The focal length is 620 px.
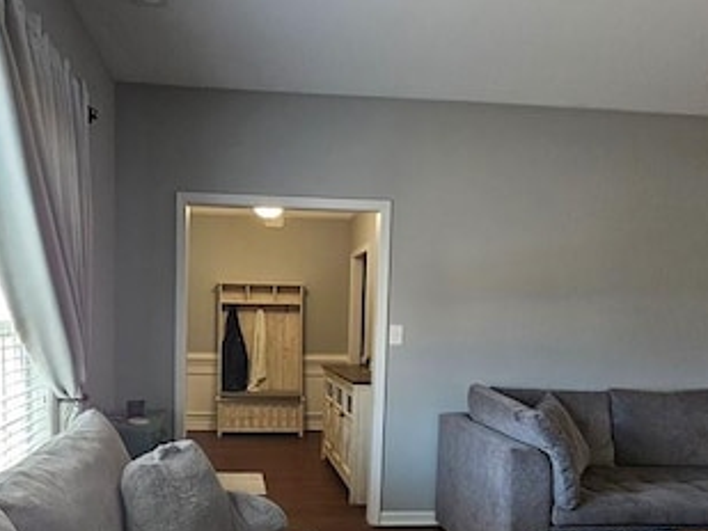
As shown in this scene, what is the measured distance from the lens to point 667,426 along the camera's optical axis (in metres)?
3.62

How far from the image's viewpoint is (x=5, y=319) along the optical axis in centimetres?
208

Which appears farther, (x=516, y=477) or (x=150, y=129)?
(x=150, y=129)

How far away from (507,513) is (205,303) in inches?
181

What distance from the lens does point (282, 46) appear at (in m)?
3.15

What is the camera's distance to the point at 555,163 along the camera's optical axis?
406cm

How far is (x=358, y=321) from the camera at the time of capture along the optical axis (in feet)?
20.2

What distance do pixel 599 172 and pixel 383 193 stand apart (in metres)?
1.36

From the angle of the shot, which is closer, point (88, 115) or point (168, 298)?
point (88, 115)

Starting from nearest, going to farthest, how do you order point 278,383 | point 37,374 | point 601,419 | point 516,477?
point 37,374, point 516,477, point 601,419, point 278,383

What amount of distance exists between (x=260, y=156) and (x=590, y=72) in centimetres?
180

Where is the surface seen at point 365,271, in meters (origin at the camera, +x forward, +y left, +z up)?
(6.00, -0.08, -0.10)

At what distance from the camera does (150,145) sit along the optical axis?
3.62m

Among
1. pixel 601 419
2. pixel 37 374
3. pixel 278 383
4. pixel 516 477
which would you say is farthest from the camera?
pixel 278 383

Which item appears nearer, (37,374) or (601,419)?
(37,374)

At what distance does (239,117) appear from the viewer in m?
3.74

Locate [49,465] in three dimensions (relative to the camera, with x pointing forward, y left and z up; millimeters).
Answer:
(1546, 820, -539)

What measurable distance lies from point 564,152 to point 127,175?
8.59 ft

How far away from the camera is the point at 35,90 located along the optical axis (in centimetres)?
184

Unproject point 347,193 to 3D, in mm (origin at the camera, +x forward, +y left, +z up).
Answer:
(3800, 62, 393)

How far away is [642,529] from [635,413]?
37.7 inches

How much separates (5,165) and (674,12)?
8.74 ft

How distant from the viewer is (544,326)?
13.0 ft
